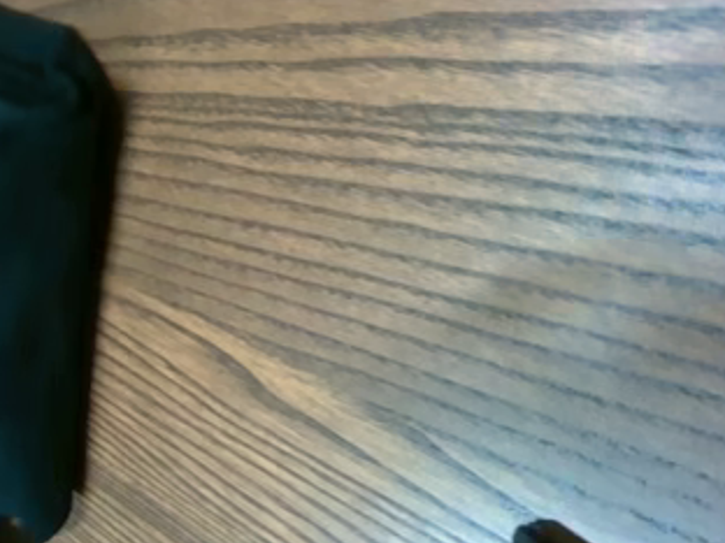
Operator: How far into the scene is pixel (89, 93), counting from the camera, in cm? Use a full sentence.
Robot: Pixel (89, 93) has a depth from the camera of 23.3 centimeters.
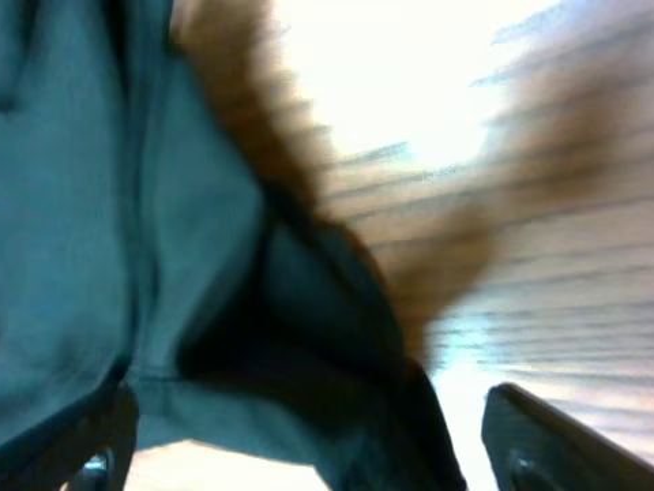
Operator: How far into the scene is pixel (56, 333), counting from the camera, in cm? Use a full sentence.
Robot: Pixel (56, 333) has a depth from the camera of 18.6 centimeters.
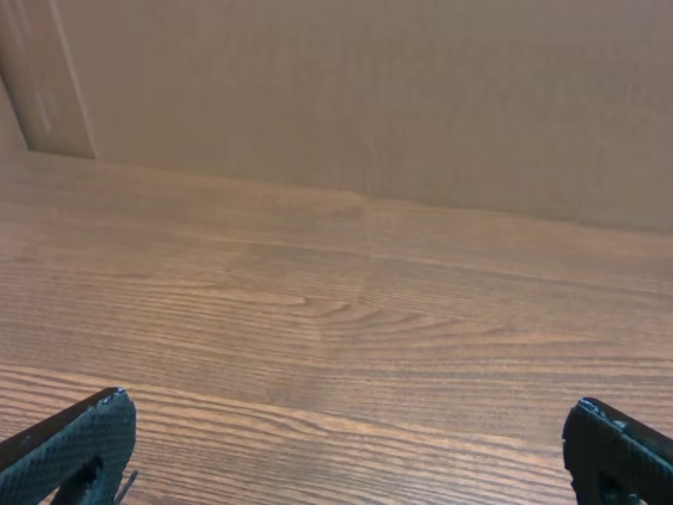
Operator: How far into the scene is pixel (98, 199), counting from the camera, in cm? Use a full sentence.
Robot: Pixel (98, 199) has a depth from the camera of 54.9 centimeters.
